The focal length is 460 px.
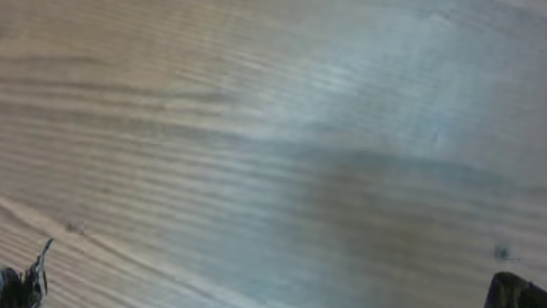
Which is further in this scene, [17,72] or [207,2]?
[17,72]

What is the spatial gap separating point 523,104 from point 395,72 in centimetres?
7.6

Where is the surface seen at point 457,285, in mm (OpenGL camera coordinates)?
(110, -78, -284)

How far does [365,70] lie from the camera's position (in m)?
0.287

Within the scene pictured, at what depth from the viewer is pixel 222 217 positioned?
1.014ft

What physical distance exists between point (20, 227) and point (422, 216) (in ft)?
0.928

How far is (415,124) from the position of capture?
28.3 centimetres

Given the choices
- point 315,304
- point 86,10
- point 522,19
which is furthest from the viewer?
point 86,10

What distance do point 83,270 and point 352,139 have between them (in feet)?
0.690

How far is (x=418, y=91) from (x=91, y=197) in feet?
0.761

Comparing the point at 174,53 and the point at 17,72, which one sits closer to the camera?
the point at 174,53

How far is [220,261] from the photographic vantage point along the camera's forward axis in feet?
1.021

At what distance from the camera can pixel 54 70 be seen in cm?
32.8

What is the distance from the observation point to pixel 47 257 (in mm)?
336

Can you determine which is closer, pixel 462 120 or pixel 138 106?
pixel 462 120

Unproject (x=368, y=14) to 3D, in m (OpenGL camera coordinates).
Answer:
(0.059, 0.087, -0.285)

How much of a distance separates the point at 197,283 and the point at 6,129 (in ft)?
0.599

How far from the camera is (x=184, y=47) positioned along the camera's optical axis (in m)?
0.309

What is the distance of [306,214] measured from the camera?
0.980 ft

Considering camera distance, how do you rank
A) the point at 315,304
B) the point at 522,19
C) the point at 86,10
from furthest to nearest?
the point at 86,10
the point at 315,304
the point at 522,19

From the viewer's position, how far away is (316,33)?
292 millimetres

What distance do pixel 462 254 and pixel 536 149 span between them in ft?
0.247

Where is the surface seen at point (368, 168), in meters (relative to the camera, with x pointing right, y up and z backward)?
(0.059, -0.009, -0.290)
